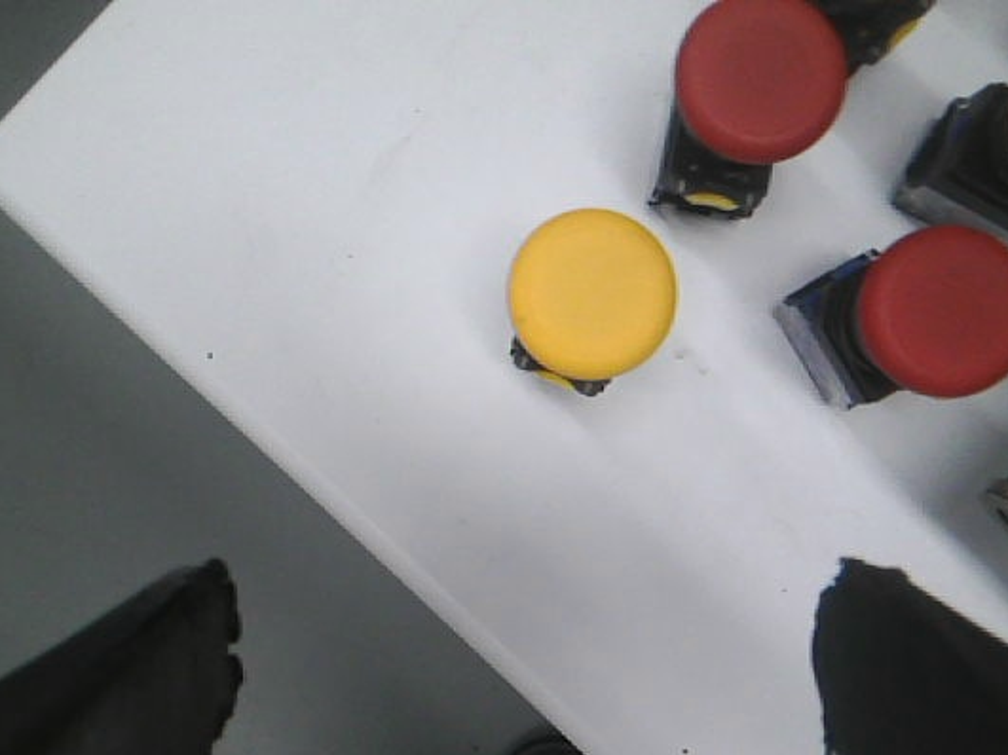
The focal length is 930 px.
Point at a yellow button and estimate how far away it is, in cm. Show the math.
Pixel: (593, 276)
Edge pixels: (593, 209), (593, 378)
Size in the image = 378 - 209 = 169 px
Physical size ≈ 3.8 cm
Depth = focal length * physical size / size in the image = 930 * 3.8 / 169 = 20.9 cm
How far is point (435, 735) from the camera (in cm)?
102.7
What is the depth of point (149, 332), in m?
0.279
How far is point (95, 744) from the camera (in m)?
0.079
